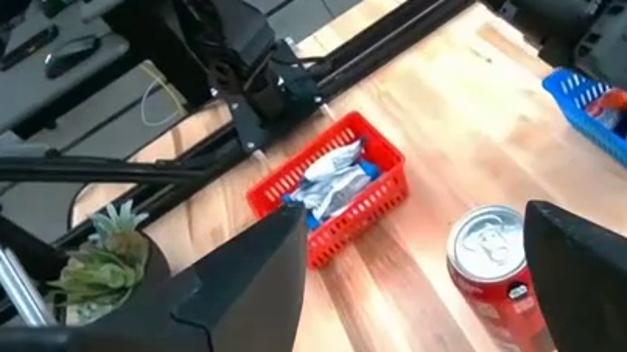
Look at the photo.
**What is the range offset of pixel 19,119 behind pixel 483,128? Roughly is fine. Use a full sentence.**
The distance from the camera to pixel 19,119 exceeds that to pixel 483,128 by 56 centimetres.

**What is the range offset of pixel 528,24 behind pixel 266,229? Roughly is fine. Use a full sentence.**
The distance from the camera to pixel 528,24 exceeds that to pixel 266,229 by 24 centimetres.

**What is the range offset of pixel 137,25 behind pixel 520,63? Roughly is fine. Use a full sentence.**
The distance from the camera to pixel 137,25 exceeds that to pixel 520,63 by 49 centimetres.

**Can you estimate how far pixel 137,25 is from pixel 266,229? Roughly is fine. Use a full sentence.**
Pixel 266,229 and pixel 137,25 sit about 106 centimetres from each other.

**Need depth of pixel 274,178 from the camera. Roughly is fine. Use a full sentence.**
The scene depth at pixel 274,178 is 56 centimetres.

